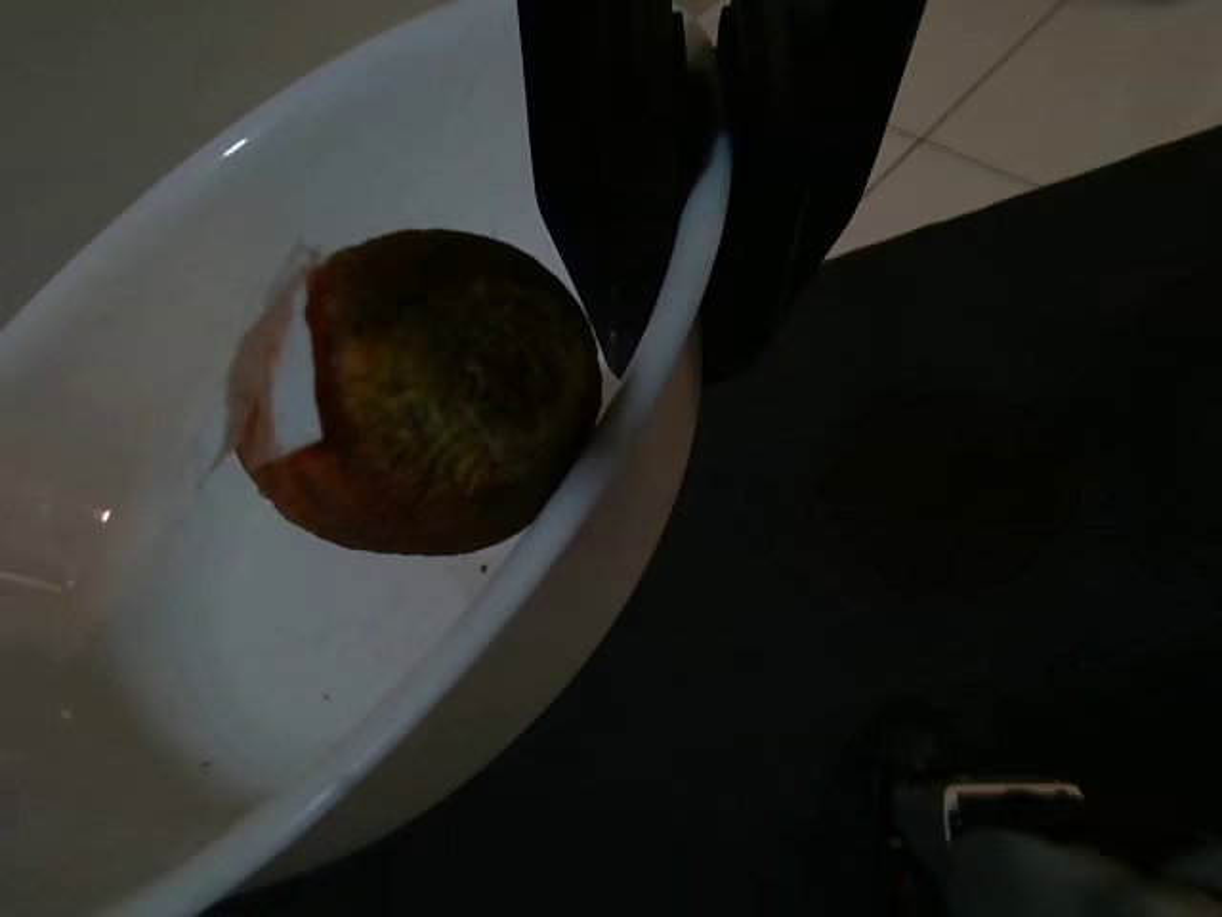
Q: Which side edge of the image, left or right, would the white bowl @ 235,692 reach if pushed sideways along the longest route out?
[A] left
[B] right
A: [B]
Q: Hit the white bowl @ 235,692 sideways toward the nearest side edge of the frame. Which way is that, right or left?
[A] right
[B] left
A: [B]
